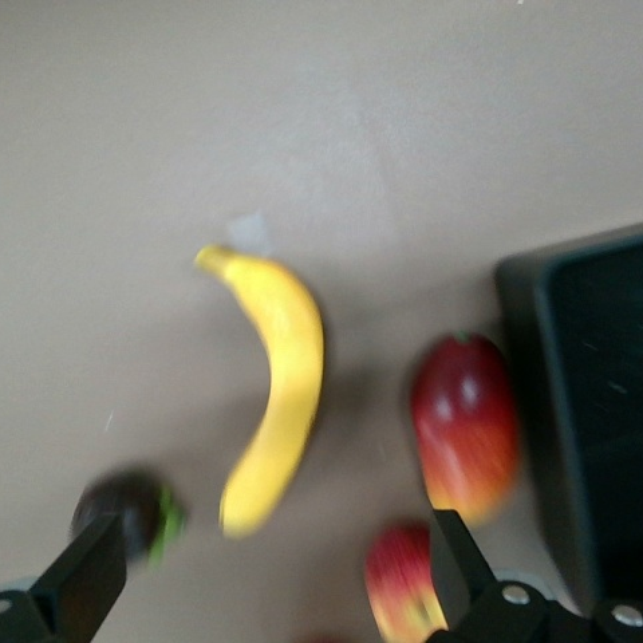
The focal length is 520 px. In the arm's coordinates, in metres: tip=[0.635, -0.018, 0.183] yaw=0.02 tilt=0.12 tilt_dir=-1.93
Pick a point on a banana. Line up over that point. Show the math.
Banana: at (276, 389)
Where the gripper would land: (308, 379)
Offset right in the image ≈ -0.020 m
Offset up in the image ≈ -0.008 m
Image right, in the arm's axes = (cos(yaw), sin(yaw)) = (cos(0.02), sin(0.02)) = (1.000, 0.020)
Image up, in the arm's axes = (-sin(yaw), cos(yaw)) = (-0.020, 1.000)
Move = offset right * image right + offset up * image up = -0.020 * (1.000, 0.020) + (-0.008) * (-0.020, 1.000) = (-0.020, -0.008) m
Goal = tip + move = (0.635, -0.018) + (-0.020, -0.008) = (0.615, -0.026) m
Distance to move = sqrt((-0.020)^2 + (-0.008)^2) = 0.022 m
Already lined up (within 0.02 m)? 0.022 >= 0.02, so no
